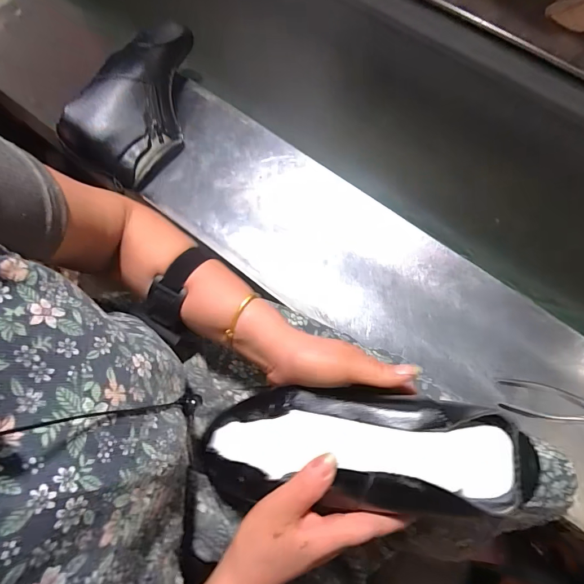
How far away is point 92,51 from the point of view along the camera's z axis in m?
0.716

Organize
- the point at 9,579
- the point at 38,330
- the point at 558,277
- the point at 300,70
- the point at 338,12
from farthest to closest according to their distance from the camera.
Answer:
the point at 300,70, the point at 338,12, the point at 558,277, the point at 38,330, the point at 9,579

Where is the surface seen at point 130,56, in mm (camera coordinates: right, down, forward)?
(-248, -362, 582)

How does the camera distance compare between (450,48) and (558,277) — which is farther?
(450,48)

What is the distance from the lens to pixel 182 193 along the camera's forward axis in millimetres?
603

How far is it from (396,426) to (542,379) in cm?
33.2

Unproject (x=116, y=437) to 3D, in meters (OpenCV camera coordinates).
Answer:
(-0.109, 0.090, 0.236)

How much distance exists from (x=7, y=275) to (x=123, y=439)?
0.118m

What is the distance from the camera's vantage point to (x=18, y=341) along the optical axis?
8.00 inches

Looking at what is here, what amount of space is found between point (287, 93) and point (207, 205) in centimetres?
66.0

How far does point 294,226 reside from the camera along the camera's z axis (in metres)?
0.592

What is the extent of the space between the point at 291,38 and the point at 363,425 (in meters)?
1.028

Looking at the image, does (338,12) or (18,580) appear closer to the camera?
(18,580)

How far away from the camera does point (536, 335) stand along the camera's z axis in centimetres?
52.8

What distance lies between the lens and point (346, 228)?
0.584 m

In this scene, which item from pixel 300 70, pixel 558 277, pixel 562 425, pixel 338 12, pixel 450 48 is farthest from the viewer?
pixel 300 70

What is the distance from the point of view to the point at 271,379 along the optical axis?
347 millimetres

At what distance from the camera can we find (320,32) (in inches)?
35.89

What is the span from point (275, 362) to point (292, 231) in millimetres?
296

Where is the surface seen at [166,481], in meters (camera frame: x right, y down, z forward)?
(-0.091, 0.137, 0.274)

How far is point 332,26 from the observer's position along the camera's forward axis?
34.37 inches

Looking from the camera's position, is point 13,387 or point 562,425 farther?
point 562,425

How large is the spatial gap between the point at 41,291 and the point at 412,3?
0.906 metres
